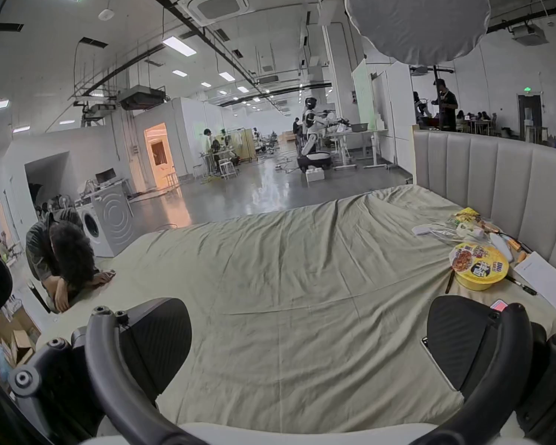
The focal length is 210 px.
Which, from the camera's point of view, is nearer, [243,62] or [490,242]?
[490,242]

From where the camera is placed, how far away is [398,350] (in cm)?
35.1

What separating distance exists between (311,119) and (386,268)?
4082 mm

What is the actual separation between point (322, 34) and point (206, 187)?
6023 mm

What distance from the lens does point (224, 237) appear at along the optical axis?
1.070 metres

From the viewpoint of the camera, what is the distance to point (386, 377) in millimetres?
308

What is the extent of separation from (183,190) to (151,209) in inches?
51.46

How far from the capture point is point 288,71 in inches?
249.86

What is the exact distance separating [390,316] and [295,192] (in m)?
2.960

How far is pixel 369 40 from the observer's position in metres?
0.848

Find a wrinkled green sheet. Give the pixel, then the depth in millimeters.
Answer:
(292, 284), 648 millimeters

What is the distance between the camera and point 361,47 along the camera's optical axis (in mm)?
4291

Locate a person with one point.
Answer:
(64,251)

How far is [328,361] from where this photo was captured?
0.385 meters

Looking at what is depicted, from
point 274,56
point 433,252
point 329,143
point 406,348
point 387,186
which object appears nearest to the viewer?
point 406,348

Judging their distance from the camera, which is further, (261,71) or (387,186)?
(261,71)

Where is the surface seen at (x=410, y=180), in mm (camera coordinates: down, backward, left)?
(-563, -2501, -1845)

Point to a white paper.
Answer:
[545, 277]

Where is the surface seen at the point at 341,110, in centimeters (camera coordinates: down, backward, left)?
(-305.7, -505.2, -168.7)

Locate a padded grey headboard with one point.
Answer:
[511,191]

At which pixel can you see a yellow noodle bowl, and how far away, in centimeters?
[478, 265], 38.7 centimeters

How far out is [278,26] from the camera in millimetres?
4893
